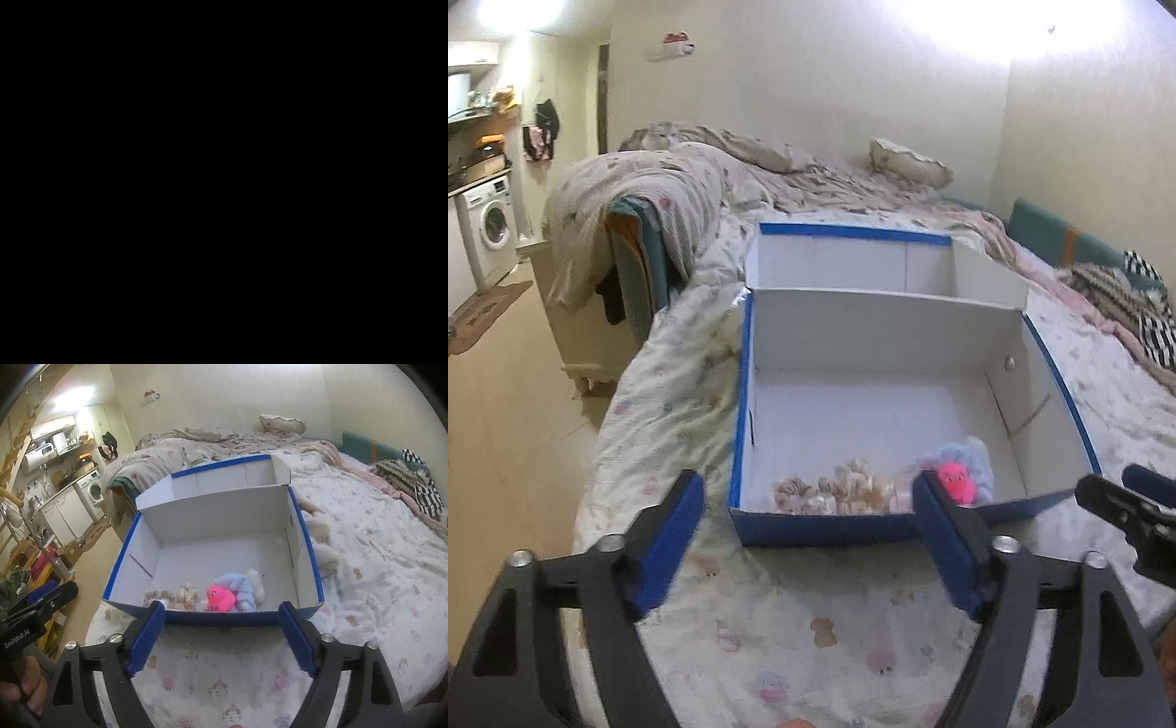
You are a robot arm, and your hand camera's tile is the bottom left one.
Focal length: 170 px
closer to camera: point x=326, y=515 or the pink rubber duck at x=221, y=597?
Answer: The closer one is the pink rubber duck at x=221, y=597.
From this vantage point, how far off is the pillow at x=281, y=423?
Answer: The camera is 109.8 centimeters from the pillow at x=281, y=423.
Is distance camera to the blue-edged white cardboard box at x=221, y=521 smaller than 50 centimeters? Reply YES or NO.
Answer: YES
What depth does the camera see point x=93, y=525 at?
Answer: Looks like 223.5 centimeters.
